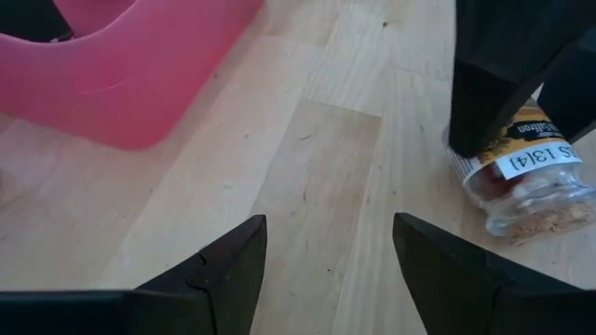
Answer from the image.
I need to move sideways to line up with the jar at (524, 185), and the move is 3 in right.
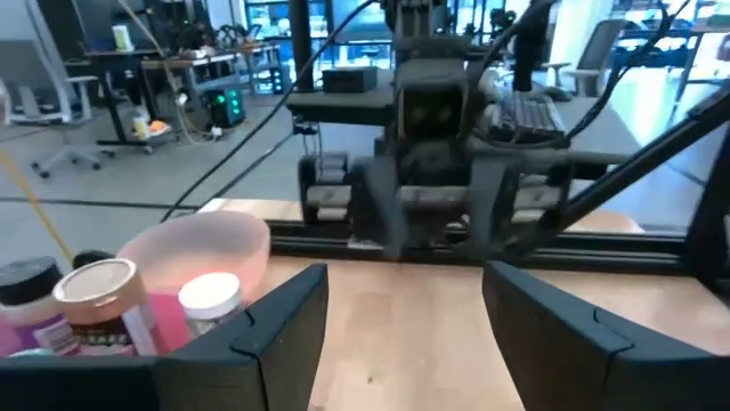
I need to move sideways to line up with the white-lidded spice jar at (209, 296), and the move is 5 in left.
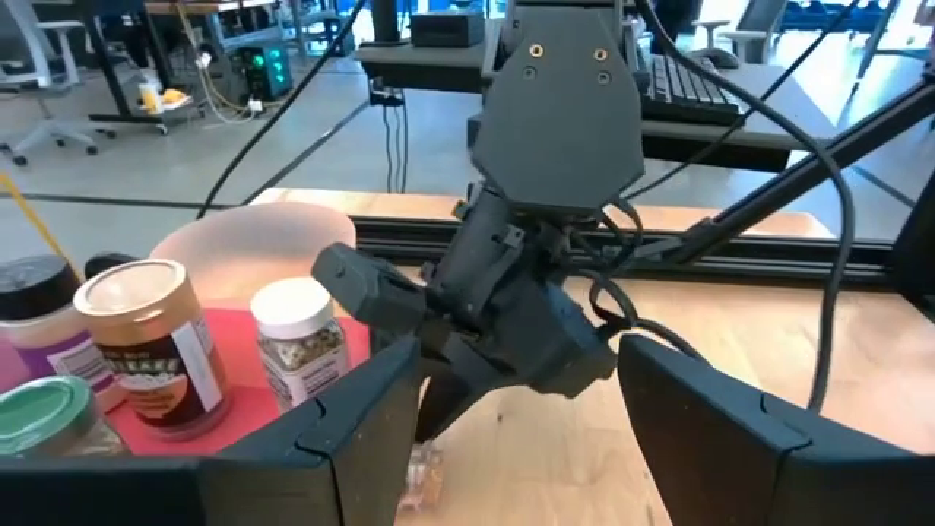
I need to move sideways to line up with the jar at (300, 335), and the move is 4 in left.
